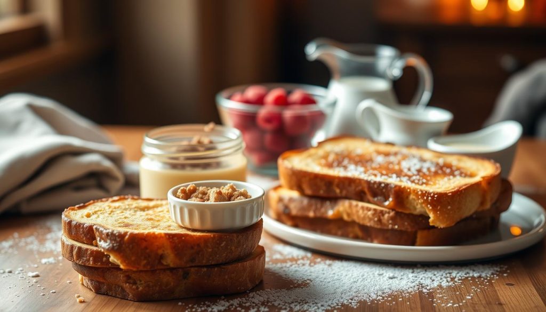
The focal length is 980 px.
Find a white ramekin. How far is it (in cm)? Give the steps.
Position in the image: (217, 209)
Edges: (169, 209), (263, 206)
Apparent size = sqrt((263 - 169)^2 + (209 - 206)^2) = 94 px
True size ≈ 5.7 cm
Distance from the camera = focal length * true size / apparent size = 980 * 5.7 / 94 = 59.4 cm
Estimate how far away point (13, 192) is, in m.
0.735
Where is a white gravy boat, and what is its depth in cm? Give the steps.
Position in the image: (402, 123)
Edges: (356, 118), (448, 126)
Apparent size = sqrt((448 - 356)^2 + (126 - 118)^2) = 92 px
True size ≈ 7.5 cm
Distance from the camera = focal length * true size / apparent size = 980 * 7.5 / 92 = 79.9 cm
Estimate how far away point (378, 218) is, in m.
0.660
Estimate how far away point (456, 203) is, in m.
0.644
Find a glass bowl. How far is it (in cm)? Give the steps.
Position in the image: (285, 130)
Edges: (225, 125), (331, 114)
Apparent size = sqrt((331 - 225)^2 + (125 - 114)^2) = 107 px
True size ≈ 8.9 cm
Distance from the camera = focal length * true size / apparent size = 980 * 8.9 / 107 = 81.5 cm
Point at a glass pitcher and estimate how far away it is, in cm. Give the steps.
Position in the image: (365, 79)
Edges: (307, 59), (432, 81)
Apparent size = sqrt((432 - 307)^2 + (81 - 59)^2) = 127 px
True size ≈ 11.0 cm
Distance from the camera = focal length * true size / apparent size = 980 * 11.0 / 127 = 84.9 cm
